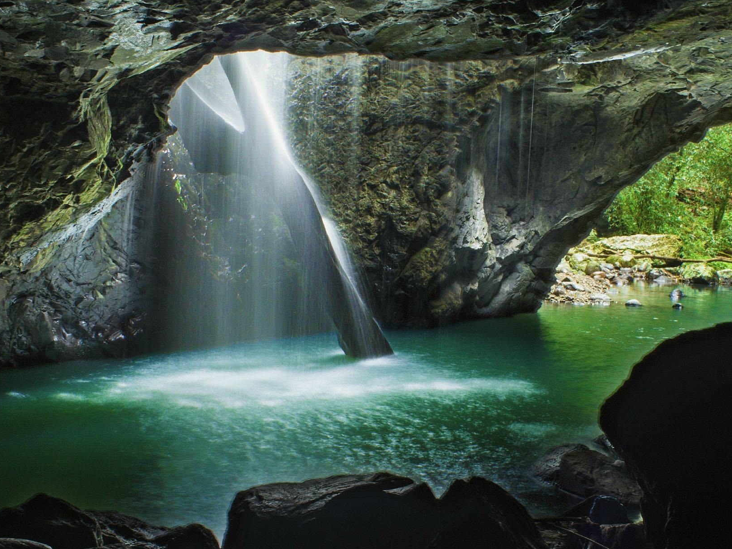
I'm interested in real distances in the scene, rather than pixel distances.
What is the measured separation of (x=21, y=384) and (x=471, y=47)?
671 cm

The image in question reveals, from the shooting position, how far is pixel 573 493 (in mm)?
5172

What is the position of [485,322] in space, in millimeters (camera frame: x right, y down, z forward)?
(2504, 993, 14449)

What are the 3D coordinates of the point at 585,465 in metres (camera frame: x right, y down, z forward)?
(1.75, 1.52, 5.43)

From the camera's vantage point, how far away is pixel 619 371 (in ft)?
32.0

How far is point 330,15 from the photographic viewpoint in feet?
17.7

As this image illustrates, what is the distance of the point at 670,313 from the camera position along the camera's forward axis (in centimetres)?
1617

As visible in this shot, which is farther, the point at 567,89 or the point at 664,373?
the point at 567,89

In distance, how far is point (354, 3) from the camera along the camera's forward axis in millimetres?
5143

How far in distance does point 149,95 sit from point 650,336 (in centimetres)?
979

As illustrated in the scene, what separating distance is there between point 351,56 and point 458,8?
297 inches

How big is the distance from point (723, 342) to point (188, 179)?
10.4 metres

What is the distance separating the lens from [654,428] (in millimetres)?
2702

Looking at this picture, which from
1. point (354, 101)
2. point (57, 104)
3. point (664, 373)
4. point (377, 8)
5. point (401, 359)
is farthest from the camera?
point (354, 101)

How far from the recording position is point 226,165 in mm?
12112

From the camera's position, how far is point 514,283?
15123 mm

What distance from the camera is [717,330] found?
2.77 m

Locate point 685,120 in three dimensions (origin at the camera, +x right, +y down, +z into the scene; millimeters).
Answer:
(5340, -2561, 11460)

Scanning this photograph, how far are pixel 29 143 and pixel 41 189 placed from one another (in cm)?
73

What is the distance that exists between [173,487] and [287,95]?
351 inches

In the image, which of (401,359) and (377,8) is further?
(401,359)

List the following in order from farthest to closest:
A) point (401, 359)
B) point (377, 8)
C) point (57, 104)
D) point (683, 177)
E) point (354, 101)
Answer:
point (683, 177)
point (354, 101)
point (401, 359)
point (57, 104)
point (377, 8)

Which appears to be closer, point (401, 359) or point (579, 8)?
point (579, 8)
